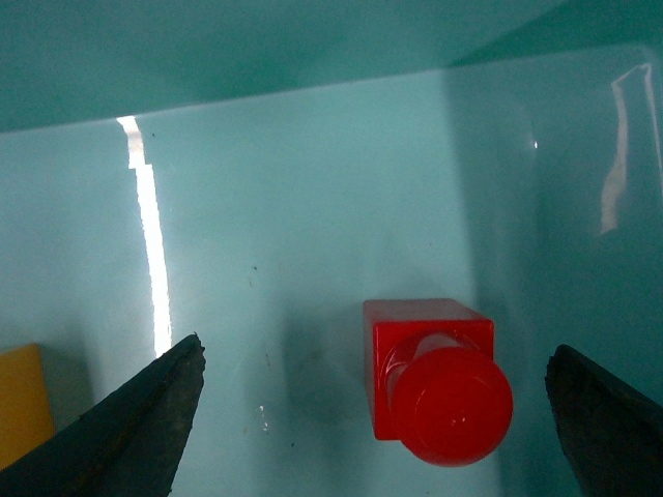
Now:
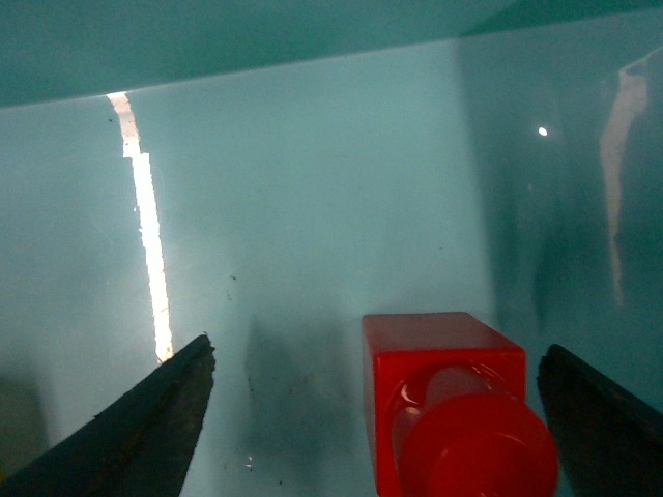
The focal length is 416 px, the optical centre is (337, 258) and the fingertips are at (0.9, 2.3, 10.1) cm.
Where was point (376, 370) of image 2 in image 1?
[374, 336]
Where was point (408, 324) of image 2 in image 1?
[401, 305]
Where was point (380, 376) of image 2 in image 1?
[377, 341]
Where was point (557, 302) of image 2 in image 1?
[530, 292]
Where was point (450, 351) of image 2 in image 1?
[433, 322]
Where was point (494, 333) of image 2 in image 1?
[470, 312]
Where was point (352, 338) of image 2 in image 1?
[356, 321]
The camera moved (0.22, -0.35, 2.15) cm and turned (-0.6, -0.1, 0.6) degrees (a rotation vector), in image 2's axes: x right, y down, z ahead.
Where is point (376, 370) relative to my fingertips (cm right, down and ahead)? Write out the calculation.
In image 1: (374, 336)
Lens distortion: small
Corrected for the turn = (374, 336) rotated by (0.6, 0.1, -0.6) degrees = (375, 331)
Shift in y = 331 - 370 = -39 px
Pixels from centre = 331 - 258 = 73 px
Depth = (focal length * move down - pixels from centre * move ahead) / shift = (416 * (-0.35) - 73 * 2.15) / (-39) = (-145.6 - 156.95) / (-39) = -302.55 / (-39) = 7.8 cm
Right of the camera = (x - centre x) * depth / focal length = (376 - 337) * 7.8 / 416 = 0.7 cm
Down from the camera = (y - centre y) * depth / focal length = (370 - 258) * 7.8 / 416 = 2.1 cm
From the fingertips = (right, down, depth) - fingertips = (0.7, 2.1, 7.8) - (0.9, 2.3, 10.1) = (-0.2, -0.2, -2.3) cm
If I closed now, would that point be between the fingertips? maybe
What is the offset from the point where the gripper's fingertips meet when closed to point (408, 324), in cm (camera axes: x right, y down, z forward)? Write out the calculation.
In image 1: (401, 305)
Lens distortion: small
Corrected for the turn = (401, 305) rotated by (0.6, 0.1, -0.6) degrees = (402, 300)
Shift in y = 300 - 324 = -24 px
Pixels from centre = 300 - 258 = 42 px
Depth = (focal length * move down - pixels from centre * move ahead) / shift = (416 * (-0.35) - 42 * 2.15) / (-24) = (-145.6 - 90.3) / (-24) = -235.9 / (-24) = 9.8 cm
Right of the camera = (x - centre x) * depth / focal length = (408 - 337) * 9.8 / 416 = 1.7 cm
Down from the camera = (y - centre y) * depth / focal length = (324 - 258) * 9.8 / 416 = 1.6 cm
From the fingertips = (right, down, depth) - fingertips = (1.7, 1.6, 9.8) - (0.9, 2.3, 10.1) = (0.8, -0.7, -0.3) cm
If I closed now, would that point be between the fingertips? yes
